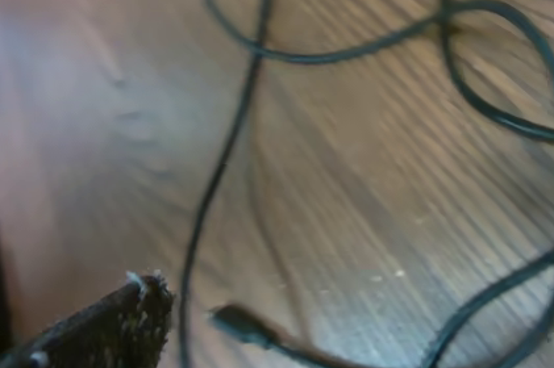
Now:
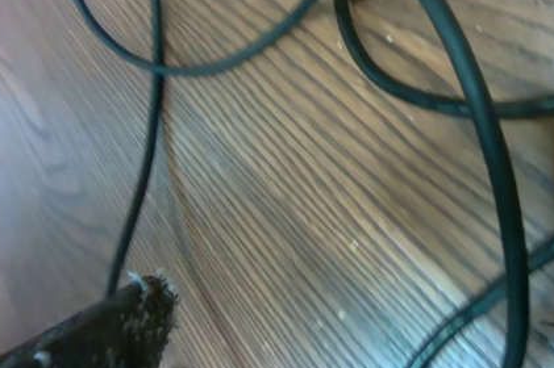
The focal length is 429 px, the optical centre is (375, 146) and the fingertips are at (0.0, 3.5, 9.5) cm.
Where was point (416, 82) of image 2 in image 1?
[497, 105]
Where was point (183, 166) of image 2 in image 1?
[268, 138]
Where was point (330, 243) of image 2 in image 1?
[399, 218]
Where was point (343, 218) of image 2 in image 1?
[414, 199]
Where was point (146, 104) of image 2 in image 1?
[239, 78]
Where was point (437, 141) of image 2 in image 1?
[504, 152]
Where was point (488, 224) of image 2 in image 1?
[534, 219]
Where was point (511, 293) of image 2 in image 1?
out of view
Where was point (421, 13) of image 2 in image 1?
[508, 55]
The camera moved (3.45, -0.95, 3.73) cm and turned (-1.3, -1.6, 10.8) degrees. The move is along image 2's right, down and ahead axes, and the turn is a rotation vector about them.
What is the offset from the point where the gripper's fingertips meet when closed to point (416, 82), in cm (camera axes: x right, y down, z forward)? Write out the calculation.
Match in image 1: (497, 105)
Lens distortion: small
Without the rotation = (497, 105) rotated by (1.3, 1.6, -10.8) degrees = (499, 71)
Disparity in x = 499 − 416 = 83 px
Pixels from centre = 499 − 375 = 124 px
Depth = (focal length × move right − pixels from centre × move ahead) ÷ disparity = (429 × 3.45 − 124 × 3.73) ÷ 83 = (1480.05 − 462.52) ÷ 83 = 1017.53 ÷ 83 = 12.3 cm
Right of the camera = (x − centre x) × depth ÷ focal length = (416 − 375) × 12.3 ÷ 429 = 1.2 cm
Down from the camera = (y − centre y) × depth ÷ focal length = (82 − 146) × 12.3 ÷ 429 = -1.8 cm
From the fingertips = (right, down, depth) − fingertips = (1.2, -1.8, 12.3) − (0.0, 3.5, 9.5) = (1.2, -5.3, 2.8) cm
Between the fingers? no
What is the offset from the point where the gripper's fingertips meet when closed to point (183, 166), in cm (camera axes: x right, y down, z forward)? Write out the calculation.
Match in image 1: (268, 138)
Lens distortion: small
Without the rotation = (268, 138) rotated by (1.3, 1.6, -10.8) degrees = (280, 147)
Disparity in x = 280 − 183 = 97 px
Pixels from centre = 280 − 375 = -95 px
Depth = (focal length × move right − pixels from centre × move ahead) ÷ disparity = (429 × 3.45 − (-95) × 3.73) ÷ 97 = (1480.05 − (-354.35)) ÷ 97 = 1834.4 ÷ 97 = 18.9 cm
Right of the camera = (x − centre x) × depth ÷ focal length = (183 − 375) × 18.9 ÷ 429 = -8.5 cm
Down from the camera = (y − centre y) × depth ÷ focal length = (166 − 146) × 18.9 ÷ 429 = 0.9 cm
From the fingertips = (right, down, depth) − fingertips = (-8.5, 0.9, 18.9) − (0.0, 3.5, 9.5) = (-8.5, -2.6, 9.4) cm
Between the fingers? no
